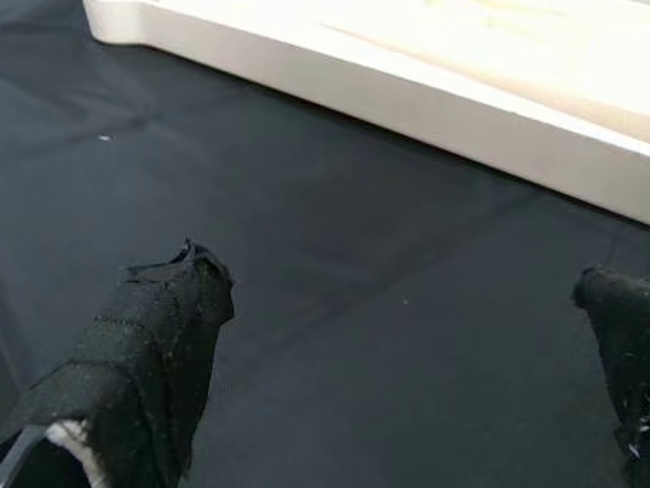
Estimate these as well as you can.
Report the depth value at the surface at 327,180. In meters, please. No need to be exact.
0.31 m
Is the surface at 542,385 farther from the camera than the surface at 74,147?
no
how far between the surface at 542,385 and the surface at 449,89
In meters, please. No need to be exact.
0.18 m
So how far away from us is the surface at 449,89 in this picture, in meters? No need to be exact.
0.31 m
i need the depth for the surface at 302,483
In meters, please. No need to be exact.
0.18 m
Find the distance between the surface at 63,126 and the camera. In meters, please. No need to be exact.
0.34 m
